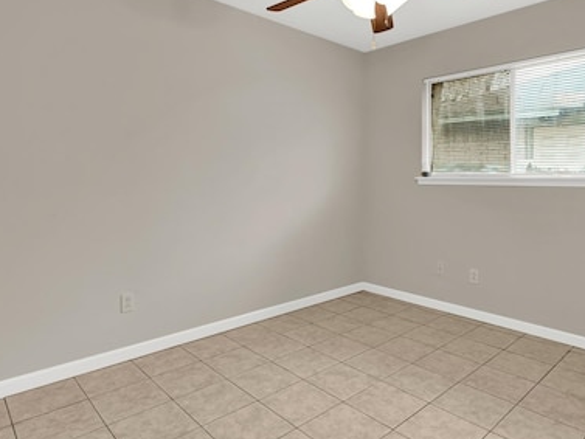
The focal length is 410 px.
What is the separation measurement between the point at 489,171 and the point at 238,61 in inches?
92.2

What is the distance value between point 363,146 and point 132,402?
312cm

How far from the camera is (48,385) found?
2.62 meters

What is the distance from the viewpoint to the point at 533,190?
3.05 meters

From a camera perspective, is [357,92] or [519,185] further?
[357,92]

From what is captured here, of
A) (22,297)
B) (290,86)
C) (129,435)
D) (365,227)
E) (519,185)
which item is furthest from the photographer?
(365,227)

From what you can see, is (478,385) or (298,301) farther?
(298,301)

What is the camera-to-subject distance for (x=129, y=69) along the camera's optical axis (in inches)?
108

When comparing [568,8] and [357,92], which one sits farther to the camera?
[357,92]

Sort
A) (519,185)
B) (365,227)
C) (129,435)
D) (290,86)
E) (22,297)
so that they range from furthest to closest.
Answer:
(365,227), (290,86), (519,185), (22,297), (129,435)

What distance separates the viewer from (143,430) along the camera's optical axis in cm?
216

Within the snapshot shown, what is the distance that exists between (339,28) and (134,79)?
1888 millimetres

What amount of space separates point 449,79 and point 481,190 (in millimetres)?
1100

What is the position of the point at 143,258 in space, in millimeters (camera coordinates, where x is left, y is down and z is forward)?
(999, 247, 2929)

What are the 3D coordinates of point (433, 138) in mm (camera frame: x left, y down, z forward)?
(-1394, -800, 3846)

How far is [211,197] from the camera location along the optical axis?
3244 mm

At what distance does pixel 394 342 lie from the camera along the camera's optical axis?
3122mm

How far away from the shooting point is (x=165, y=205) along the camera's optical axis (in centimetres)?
300

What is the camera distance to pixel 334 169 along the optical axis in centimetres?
412

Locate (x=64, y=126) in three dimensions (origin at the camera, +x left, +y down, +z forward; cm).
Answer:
(136, -57, 255)

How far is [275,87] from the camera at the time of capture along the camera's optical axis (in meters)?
3.57

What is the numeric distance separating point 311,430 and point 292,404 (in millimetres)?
264

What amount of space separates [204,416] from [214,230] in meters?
1.40
